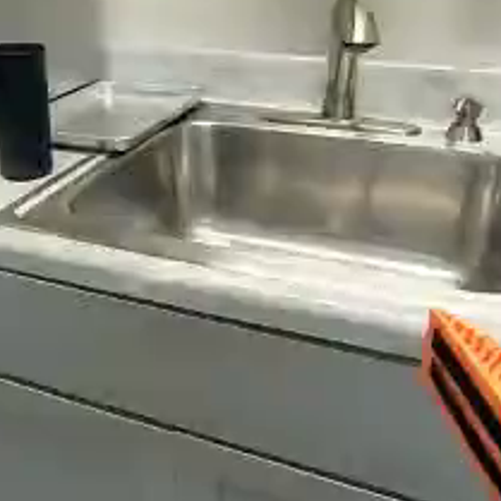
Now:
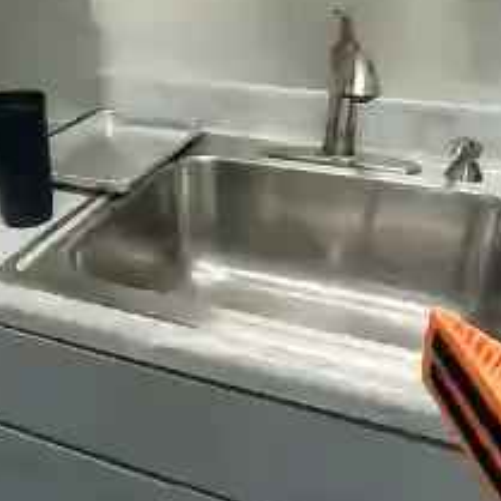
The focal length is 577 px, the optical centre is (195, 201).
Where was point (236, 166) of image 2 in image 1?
[235, 131]
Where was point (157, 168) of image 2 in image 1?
[155, 132]
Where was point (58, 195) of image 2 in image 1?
[57, 154]
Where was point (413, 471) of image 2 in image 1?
[414, 400]
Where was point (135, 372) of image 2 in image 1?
[134, 311]
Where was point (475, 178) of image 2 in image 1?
[476, 139]
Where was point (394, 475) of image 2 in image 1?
[395, 406]
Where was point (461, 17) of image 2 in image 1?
out of view
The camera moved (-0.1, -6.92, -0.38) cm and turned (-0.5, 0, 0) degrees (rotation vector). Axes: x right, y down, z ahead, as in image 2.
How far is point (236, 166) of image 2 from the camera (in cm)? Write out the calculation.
Match in image 1: (235, 131)
Lens distortion: small
Corrected for the turn = (235, 131) rotated by (0.5, 0, 0) degrees = (235, 126)
Parallax in y = 126 - 166 = -40 px
Pixels from centre = 126 - 201 = -75 px
Depth = (focal length * move down - pixels from centre * move ahead) / parallax = (577 * (-6.92) - (-75) * (-0.38)) / (-40) = (-3992.84 - 28.5) / (-40) = -4021.34 / (-40) = 100.5 cm
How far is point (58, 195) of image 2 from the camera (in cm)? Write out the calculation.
Match in image 1: (57, 154)
Lens distortion: small
Corrected for the turn = (57, 154) rotated by (0.5, 0, 0) degrees = (57, 149)
Parallax in y = 149 - 195 = -46 px
Pixels from centre = 149 - 201 = -52 px
Depth = (focal length * move down - pixels from centre * move ahead) / parallax = (577 * (-6.92) - (-52) * (-0.38)) / (-46) = (-3992.84 - 19.76) / (-46) = -4012.6 / (-46) = 87.2 cm
